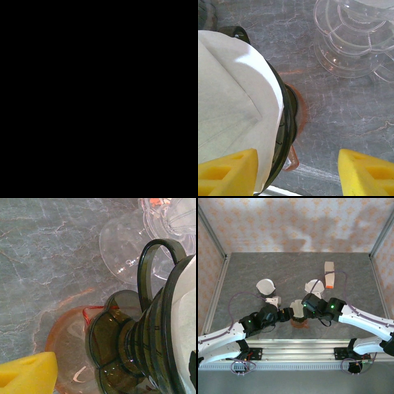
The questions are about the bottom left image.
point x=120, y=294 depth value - 173mm.
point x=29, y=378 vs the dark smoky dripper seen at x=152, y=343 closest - Point x=29, y=378.
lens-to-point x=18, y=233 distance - 231mm.
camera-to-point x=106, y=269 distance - 287mm.
